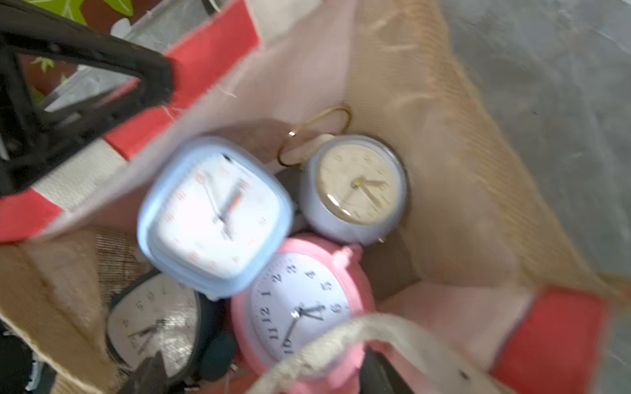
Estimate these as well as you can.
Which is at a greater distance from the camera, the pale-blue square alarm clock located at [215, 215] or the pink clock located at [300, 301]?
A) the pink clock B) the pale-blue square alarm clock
A)
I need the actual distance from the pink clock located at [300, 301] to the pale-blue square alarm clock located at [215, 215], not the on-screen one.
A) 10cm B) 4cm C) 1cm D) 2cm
A)
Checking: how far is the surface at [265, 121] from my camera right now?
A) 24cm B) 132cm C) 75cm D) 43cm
A)
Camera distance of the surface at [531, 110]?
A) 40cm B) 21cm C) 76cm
A)
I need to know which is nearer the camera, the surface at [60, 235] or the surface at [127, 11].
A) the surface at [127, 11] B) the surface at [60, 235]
B)
